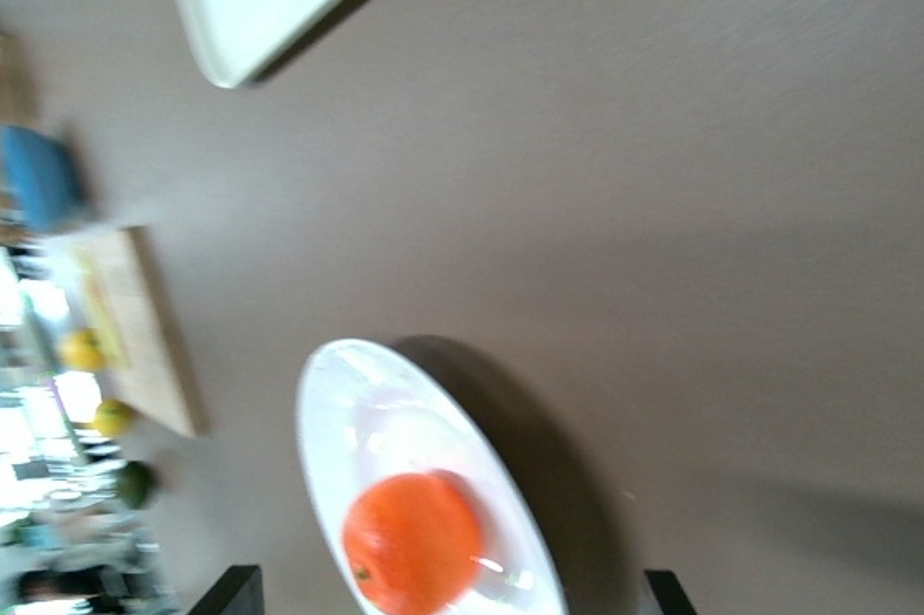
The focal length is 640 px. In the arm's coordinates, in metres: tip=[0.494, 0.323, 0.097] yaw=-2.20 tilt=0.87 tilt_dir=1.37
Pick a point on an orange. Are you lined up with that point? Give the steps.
Orange: at (413, 546)
Where the gripper would land if lowered vertically: (679, 433)
Gap right in the picture ≈ -0.104 m
Gap up in the picture ≈ -0.090 m
Picture right, in the arm's axes = (cos(yaw), sin(yaw)) = (cos(-2.20), sin(-2.20)) = (-0.589, -0.808)
Picture up, in the arm's axes = (-sin(yaw), cos(yaw)) = (0.808, -0.589)
Move = gap right × picture right + gap up × picture up = -0.104 × (-0.589, -0.808) + (-0.090) × (0.808, -0.589) = (-0.011, 0.137) m
New position = tip + move = (0.494, 0.323) + (-0.011, 0.137) = (0.483, 0.460) m
Length of the move = √((-0.011)² + 0.137²) = 0.137 m
Lined up (within 0.02 m)? 0.137 ≥ 0.02, so no
